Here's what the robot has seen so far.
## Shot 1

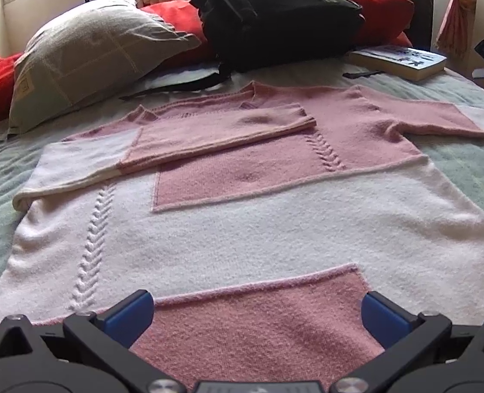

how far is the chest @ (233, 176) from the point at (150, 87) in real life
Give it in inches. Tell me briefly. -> About 16.2 inches apart.
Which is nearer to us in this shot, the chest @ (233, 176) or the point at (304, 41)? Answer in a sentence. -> It's the chest @ (233, 176).
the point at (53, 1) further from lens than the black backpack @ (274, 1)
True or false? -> true
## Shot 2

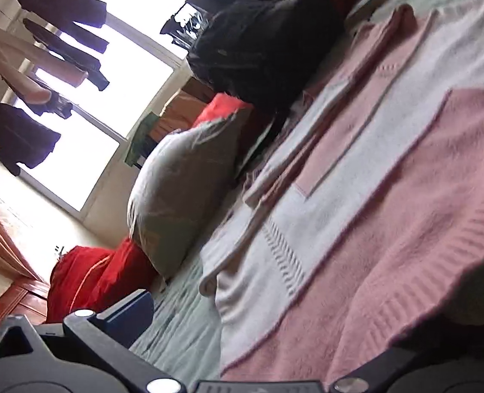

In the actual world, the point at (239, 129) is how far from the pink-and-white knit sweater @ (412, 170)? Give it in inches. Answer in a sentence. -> I get 23.0 inches.
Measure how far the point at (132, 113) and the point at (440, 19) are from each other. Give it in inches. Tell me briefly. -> Around 100.4 inches.
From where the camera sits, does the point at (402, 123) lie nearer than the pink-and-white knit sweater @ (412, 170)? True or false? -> false
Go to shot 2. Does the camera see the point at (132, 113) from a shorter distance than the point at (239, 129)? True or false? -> false
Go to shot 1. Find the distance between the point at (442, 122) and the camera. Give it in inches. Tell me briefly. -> About 15.5 inches from the camera.
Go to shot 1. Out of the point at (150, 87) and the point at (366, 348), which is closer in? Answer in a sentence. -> The point at (366, 348) is in front.
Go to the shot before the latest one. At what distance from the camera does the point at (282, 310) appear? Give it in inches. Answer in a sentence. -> It's roughly 7.3 inches from the lens.
